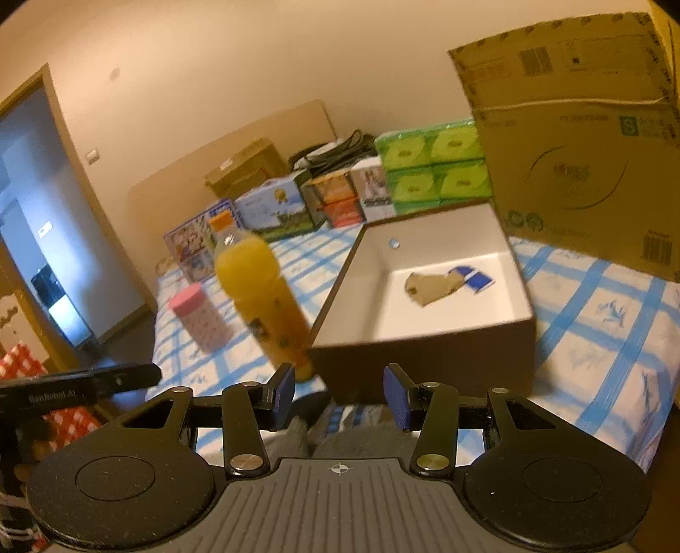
**Question:** Could you tell me whether the orange juice bottle at pixel (246, 267) would fit into a gap 60 mm wide? Yes or no?
**Answer:** No

**Question:** Quick one: depth of the small beige cloth at pixel (423, 289), in mm? Digits only.
**Answer:** 527

